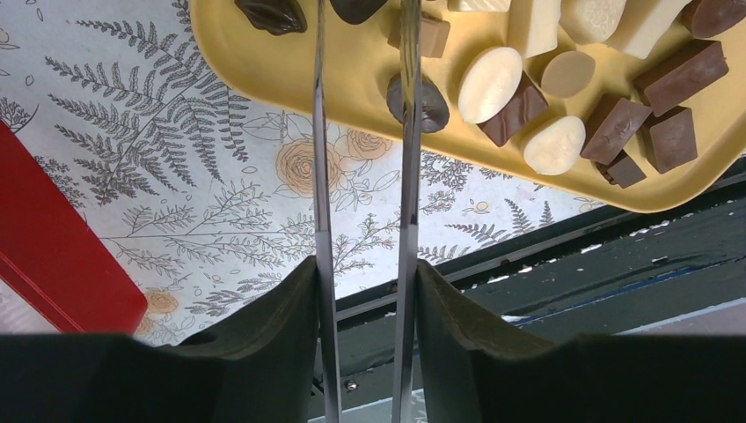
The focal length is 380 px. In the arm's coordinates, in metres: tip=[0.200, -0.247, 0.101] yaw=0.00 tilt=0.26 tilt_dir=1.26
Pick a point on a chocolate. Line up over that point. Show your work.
Chocolate: pixel (679, 77)
Spot straight below the gripper: (358, 153)
Gap right in the picture: about 0.161 m
Gap up in the picture: about 0.049 m
Picture right, in the arm's axes = (cos(yaw), sin(yaw)) = (cos(0.00), sin(0.00)) = (1.000, 0.000)
Picture up, in the arm's axes = (-sin(yaw), cos(yaw)) = (0.000, 1.000)
Move = gap right * picture right + gap up * picture up = 0.161 * (1.000, 0.000) + 0.049 * (0.000, 1.000) = (0.161, 0.049) m
Target = tip + move = (0.200, -0.247) + (0.161, 0.049) = (0.361, -0.198) m
Distance to move = sqrt(0.161^2 + 0.049^2) = 0.168 m
Lined up before the move (within 0.02 m)? 0.168 >= 0.02, so no
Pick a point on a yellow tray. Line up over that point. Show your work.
Yellow tray: pixel (262, 63)
Spot straight below the gripper: (358, 153)
Gap right in the picture: about -0.047 m
Gap up in the picture: about 0.054 m
Picture right, in the arm's axes = (cos(yaw), sin(yaw)) = (cos(0.00), sin(0.00)) = (1.000, 0.000)
Picture up, in the arm's axes = (-sin(yaw), cos(yaw)) = (0.000, 1.000)
Move = gap right * picture right + gap up * picture up = -0.047 * (1.000, 0.000) + 0.054 * (0.000, 1.000) = (-0.047, 0.054) m
Target = tip + move = (0.200, -0.247) + (-0.047, 0.054) = (0.153, -0.193) m
Distance to move = sqrt((-0.047)^2 + 0.054^2) = 0.072 m
Lined up before the move (within 0.02 m)? 0.072 >= 0.02, so no
